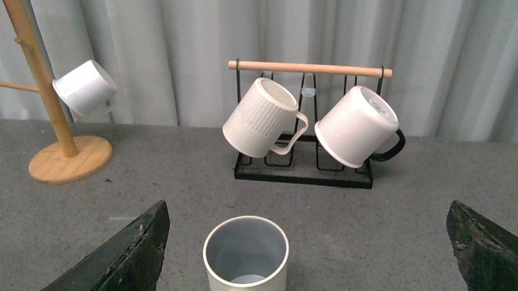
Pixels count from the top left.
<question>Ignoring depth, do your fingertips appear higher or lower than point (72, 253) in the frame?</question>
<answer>higher</answer>
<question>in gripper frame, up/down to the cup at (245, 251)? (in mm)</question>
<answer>down 235 mm</answer>
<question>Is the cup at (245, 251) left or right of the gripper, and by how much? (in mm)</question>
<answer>left 40 mm</answer>
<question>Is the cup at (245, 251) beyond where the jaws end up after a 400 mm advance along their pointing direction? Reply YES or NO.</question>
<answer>NO</answer>
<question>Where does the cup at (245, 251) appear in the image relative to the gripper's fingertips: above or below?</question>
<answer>below</answer>
